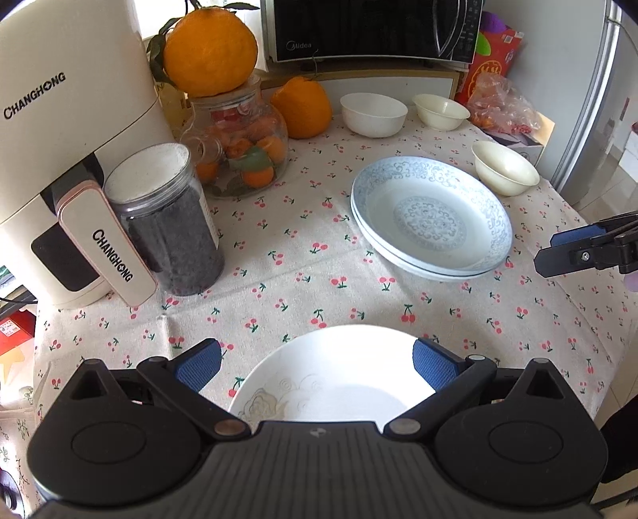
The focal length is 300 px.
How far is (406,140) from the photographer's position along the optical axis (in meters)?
0.435

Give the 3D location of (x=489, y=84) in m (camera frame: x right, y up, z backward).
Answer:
(0.494, 0.532, -0.614)

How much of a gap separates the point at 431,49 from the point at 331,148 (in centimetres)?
31.9

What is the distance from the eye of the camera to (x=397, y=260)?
247mm

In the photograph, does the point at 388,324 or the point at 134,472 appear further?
the point at 388,324

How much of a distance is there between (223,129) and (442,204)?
0.846 ft

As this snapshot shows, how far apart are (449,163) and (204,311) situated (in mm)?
393

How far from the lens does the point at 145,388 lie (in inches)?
2.98

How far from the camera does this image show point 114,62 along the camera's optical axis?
0.148m

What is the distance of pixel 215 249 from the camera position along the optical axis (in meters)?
0.253

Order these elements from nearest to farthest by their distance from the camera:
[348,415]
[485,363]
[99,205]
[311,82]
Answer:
[485,363]
[99,205]
[348,415]
[311,82]

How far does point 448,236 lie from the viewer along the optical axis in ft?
0.932

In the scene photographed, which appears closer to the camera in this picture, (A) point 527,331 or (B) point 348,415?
(B) point 348,415

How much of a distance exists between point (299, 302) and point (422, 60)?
0.659 m

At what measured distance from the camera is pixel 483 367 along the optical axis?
8.7 cm

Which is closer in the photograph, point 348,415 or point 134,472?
point 134,472

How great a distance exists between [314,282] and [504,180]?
28.8 cm

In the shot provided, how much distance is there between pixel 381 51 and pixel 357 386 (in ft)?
1.669

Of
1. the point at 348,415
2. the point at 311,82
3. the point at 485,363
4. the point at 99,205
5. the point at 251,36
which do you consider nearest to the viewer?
the point at 485,363

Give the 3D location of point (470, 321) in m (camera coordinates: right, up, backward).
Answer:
(0.140, -0.045, -0.242)

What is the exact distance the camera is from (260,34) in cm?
33.1

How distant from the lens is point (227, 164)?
0.307 meters

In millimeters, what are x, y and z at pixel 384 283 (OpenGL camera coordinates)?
(62, -11, -265)
